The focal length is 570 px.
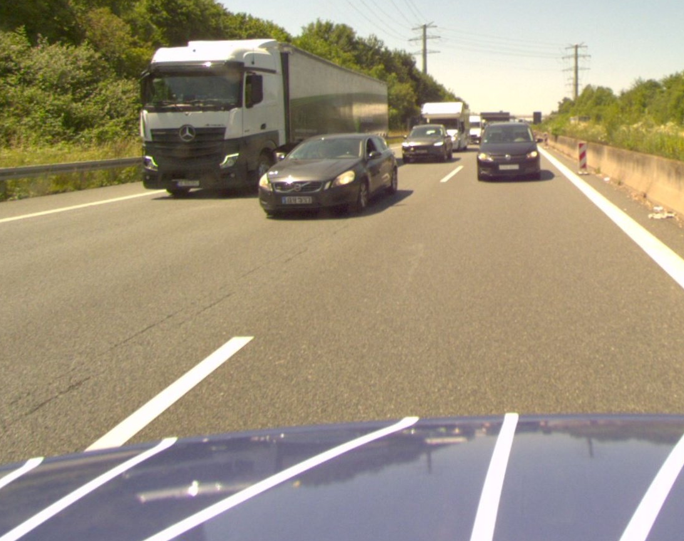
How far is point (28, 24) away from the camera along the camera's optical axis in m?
30.6

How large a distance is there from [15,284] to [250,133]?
7.55 meters

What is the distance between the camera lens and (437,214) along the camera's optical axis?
10.9 metres

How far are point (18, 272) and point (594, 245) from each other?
7.26 metres

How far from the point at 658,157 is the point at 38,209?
552 inches

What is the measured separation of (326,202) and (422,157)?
14408mm

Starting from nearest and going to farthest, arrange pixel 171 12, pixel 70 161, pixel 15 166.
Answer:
pixel 15 166 < pixel 70 161 < pixel 171 12

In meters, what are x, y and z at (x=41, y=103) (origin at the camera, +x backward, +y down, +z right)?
(-24.63, -6.51, -10.69)

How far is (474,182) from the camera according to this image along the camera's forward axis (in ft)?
53.3

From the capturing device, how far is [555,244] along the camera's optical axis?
7419mm

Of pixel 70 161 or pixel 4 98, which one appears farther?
pixel 4 98

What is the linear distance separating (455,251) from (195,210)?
24.7 feet

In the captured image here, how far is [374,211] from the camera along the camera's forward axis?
460 inches

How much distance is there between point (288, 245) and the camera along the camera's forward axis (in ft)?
29.3

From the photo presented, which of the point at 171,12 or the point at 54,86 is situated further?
the point at 171,12

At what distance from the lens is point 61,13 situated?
30.0 metres

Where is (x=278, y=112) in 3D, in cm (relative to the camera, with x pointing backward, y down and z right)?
(-1605, -424, -160)

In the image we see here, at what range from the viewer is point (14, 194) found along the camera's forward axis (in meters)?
18.1

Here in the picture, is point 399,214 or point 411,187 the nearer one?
point 399,214

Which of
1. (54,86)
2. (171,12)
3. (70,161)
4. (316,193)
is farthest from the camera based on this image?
(171,12)

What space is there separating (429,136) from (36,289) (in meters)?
19.9

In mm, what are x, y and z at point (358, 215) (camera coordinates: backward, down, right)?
(-10752, -968, 379)

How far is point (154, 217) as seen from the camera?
13.0m
